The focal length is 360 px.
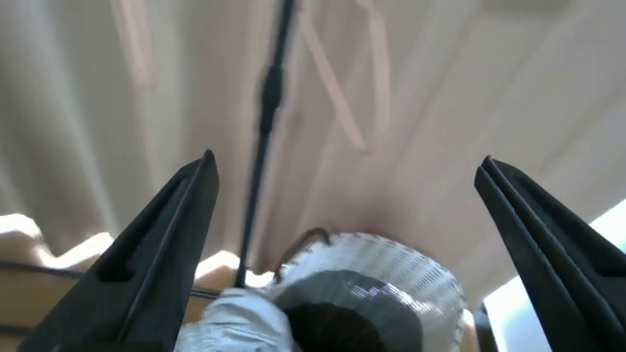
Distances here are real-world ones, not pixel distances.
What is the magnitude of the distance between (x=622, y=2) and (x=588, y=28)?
0.05 meters

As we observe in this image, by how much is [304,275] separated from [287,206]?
0.705 feet

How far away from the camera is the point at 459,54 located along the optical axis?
64.2 centimetres

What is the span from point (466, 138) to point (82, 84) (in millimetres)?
783

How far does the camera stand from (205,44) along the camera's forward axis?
24.53 inches

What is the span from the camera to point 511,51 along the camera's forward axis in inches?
25.04

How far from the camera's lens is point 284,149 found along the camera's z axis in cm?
80.7

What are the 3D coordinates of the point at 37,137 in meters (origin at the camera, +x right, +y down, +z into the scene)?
(-0.575, -0.079, 0.760)

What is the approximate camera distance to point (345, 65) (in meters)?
0.65

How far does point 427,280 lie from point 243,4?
66.6cm

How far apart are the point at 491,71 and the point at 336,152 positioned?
35.0cm

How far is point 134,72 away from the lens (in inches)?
25.29

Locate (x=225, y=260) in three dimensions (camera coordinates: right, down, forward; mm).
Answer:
(-264, 257, 1086)

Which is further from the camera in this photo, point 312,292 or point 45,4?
point 312,292

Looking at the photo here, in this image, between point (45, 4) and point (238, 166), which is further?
point (238, 166)

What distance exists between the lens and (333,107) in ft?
2.37

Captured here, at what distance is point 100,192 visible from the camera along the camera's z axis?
2.995ft

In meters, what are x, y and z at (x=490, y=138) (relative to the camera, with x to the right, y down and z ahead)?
(0.391, -0.081, 0.777)

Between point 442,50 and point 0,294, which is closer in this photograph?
point 442,50

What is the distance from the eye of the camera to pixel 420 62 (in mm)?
652

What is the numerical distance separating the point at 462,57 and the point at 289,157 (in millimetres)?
411
